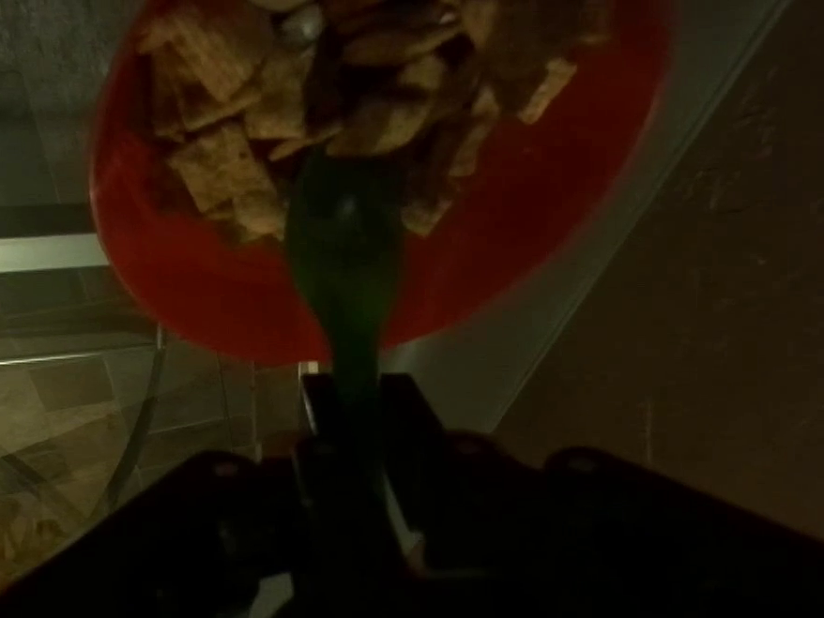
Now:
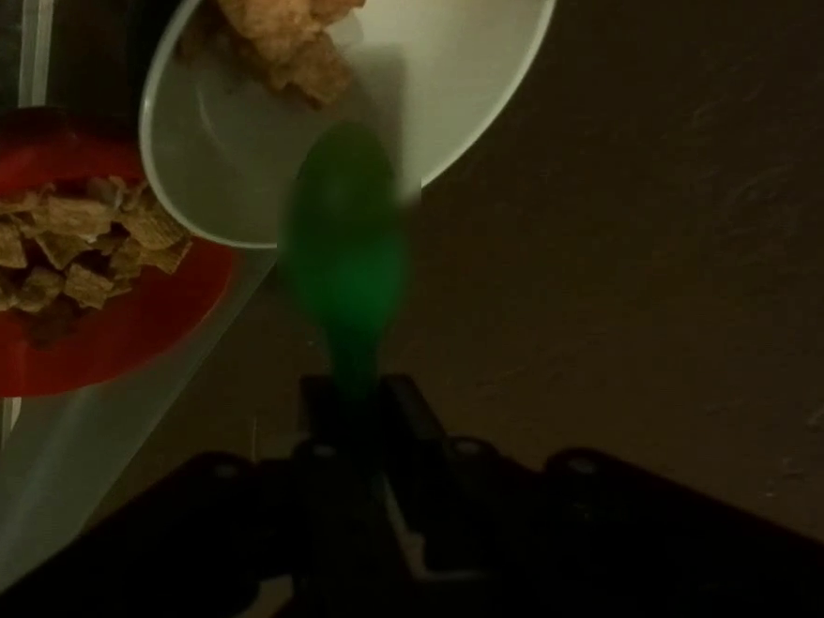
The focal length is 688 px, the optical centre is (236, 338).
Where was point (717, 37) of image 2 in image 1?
out of view
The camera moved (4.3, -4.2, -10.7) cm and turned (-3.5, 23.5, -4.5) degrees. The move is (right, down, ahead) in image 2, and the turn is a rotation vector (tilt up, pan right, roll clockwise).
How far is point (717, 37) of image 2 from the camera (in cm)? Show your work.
Match in image 1: out of view, so can't triangulate
Depth by eye ≈ 21.1 cm
